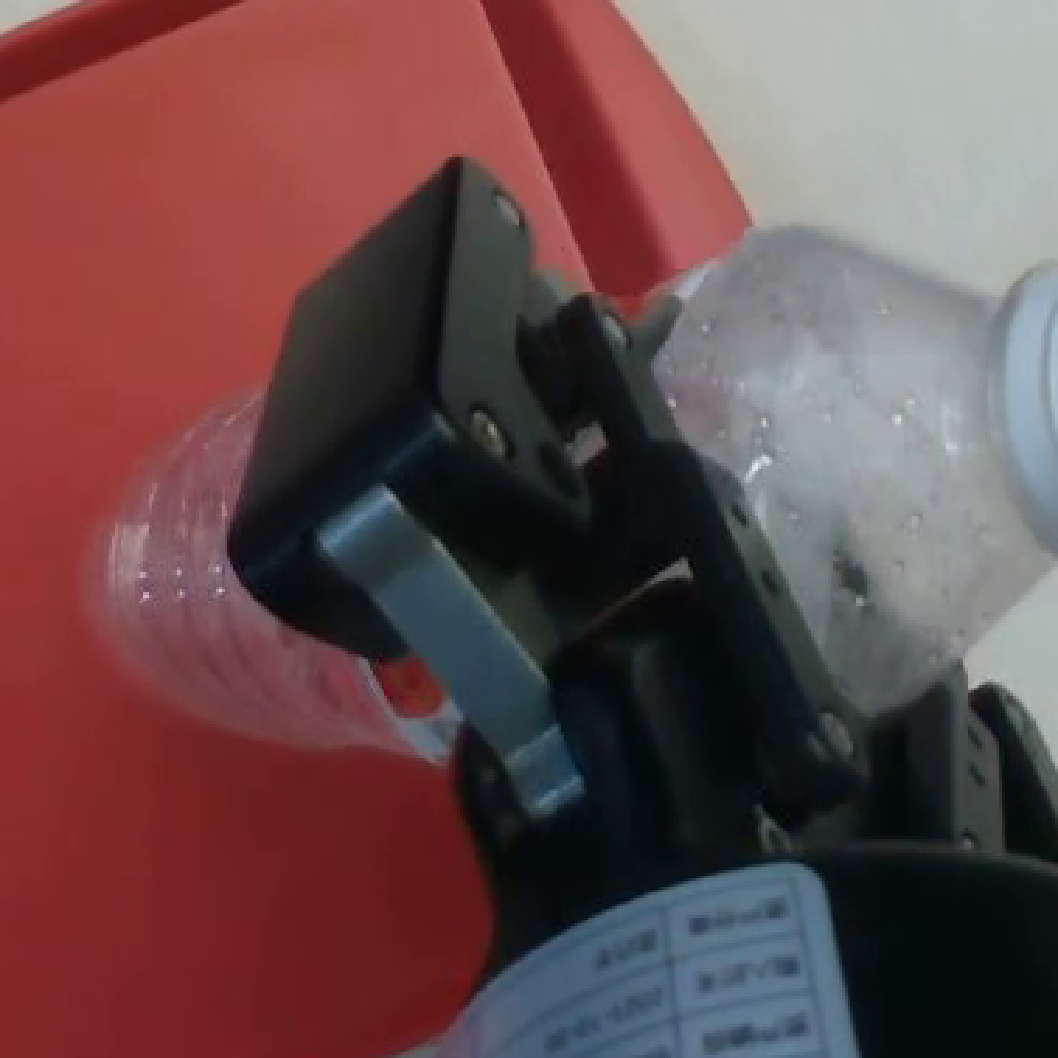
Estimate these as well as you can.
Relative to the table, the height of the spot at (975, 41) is 0.00 m.
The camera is 0.43 m above the table.
